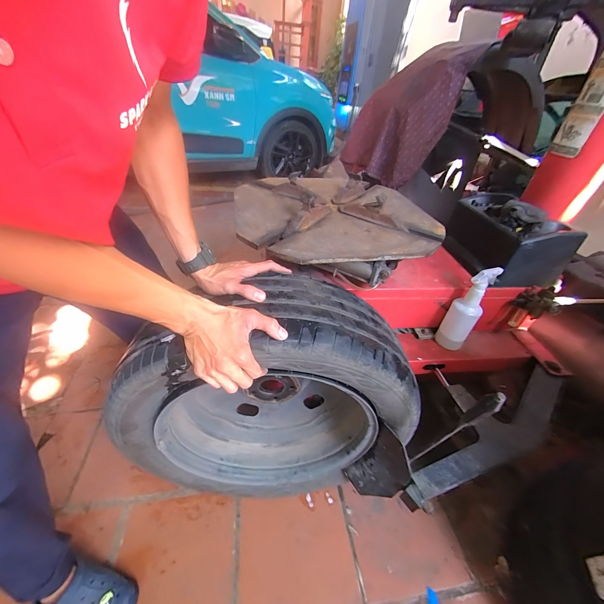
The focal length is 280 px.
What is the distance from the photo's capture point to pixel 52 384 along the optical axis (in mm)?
1085

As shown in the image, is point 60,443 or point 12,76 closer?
point 12,76

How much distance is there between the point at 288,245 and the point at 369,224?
0.263 meters

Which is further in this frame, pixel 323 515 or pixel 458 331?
pixel 458 331

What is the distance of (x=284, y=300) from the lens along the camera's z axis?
0.503m

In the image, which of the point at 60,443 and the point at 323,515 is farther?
the point at 60,443

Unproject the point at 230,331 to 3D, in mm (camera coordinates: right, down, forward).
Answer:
(-106, 44, 417)

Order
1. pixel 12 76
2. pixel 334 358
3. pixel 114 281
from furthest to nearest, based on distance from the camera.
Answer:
1. pixel 334 358
2. pixel 114 281
3. pixel 12 76

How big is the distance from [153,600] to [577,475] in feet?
4.533

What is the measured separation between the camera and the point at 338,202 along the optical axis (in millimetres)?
879

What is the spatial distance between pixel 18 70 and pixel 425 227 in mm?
825

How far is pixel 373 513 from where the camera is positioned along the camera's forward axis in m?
0.865

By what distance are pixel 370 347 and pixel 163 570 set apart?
78.7 cm

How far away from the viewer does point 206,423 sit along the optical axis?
80.3 cm

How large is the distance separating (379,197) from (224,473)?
875 millimetres

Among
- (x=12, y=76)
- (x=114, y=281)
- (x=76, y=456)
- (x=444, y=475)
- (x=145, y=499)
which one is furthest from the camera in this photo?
(x=76, y=456)

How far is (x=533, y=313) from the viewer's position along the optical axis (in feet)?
3.232

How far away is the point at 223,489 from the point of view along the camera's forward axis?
78.7cm

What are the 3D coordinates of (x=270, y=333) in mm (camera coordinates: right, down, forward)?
(-48, 48, 431)

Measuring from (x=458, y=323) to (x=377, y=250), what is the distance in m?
0.471

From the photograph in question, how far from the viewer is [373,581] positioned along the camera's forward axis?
74.0cm

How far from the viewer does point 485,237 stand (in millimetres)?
965

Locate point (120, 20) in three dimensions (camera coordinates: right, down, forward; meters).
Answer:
(-0.126, -0.195, 0.195)
